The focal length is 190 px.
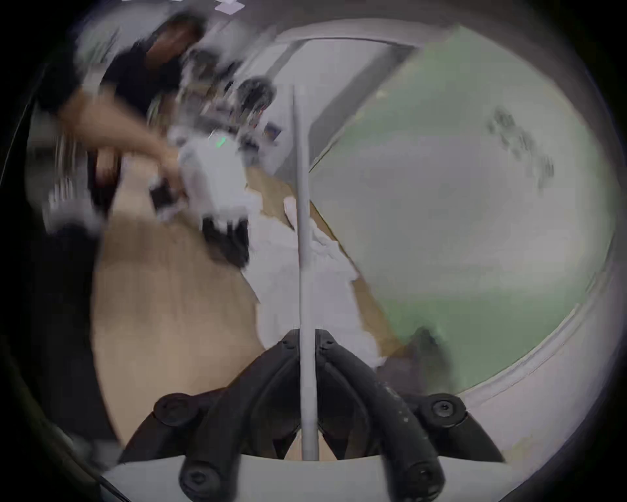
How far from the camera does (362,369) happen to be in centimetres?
6.9

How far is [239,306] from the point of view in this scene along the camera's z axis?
297mm

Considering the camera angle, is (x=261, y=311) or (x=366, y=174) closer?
(x=261, y=311)

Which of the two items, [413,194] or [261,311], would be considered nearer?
[261,311]

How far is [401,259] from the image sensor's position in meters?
0.597

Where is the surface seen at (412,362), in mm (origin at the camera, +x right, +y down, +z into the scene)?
(202, 228, 300)

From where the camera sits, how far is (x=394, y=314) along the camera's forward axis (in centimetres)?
60.3

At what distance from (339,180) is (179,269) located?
67.0 cm

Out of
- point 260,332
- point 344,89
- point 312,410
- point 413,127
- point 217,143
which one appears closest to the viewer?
point 312,410

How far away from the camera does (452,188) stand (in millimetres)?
481

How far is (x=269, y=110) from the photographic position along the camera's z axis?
2.138 metres

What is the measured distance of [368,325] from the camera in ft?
1.772

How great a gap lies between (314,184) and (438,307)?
0.713 metres

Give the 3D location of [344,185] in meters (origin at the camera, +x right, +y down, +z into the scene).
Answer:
(0.127, -0.270, 0.724)

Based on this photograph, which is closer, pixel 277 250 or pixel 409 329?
pixel 277 250

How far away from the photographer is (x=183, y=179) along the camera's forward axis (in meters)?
0.206

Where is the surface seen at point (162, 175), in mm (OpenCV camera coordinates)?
(-256, -128, 228)

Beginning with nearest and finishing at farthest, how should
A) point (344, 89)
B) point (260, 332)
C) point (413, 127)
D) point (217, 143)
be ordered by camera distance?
point (217, 143), point (260, 332), point (413, 127), point (344, 89)

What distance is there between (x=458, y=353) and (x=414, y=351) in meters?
0.341

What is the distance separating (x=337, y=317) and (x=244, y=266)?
0.809 feet

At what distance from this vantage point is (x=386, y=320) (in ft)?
2.039

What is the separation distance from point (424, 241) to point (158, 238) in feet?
2.328

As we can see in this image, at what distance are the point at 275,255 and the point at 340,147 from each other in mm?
587
